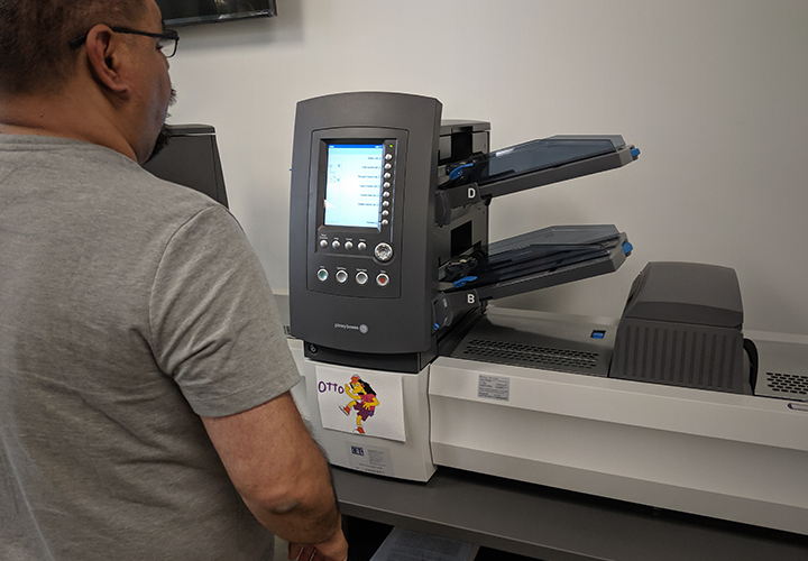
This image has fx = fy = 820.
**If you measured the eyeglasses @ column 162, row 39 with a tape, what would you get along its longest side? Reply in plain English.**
In real life, the eyeglasses @ column 162, row 39 are about 0.15 m long.

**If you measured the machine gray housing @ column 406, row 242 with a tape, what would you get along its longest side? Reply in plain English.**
In real life, the machine gray housing @ column 406, row 242 is about 0.46 m long.

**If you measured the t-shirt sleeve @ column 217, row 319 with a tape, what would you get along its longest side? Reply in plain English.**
In real life, the t-shirt sleeve @ column 217, row 319 is about 0.25 m long.

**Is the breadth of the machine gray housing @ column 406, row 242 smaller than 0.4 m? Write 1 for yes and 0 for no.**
1

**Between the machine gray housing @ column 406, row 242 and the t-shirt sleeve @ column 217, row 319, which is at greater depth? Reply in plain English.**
Depth comparison of the machine gray housing @ column 406, row 242 and the t-shirt sleeve @ column 217, row 319: the farther is the machine gray housing.

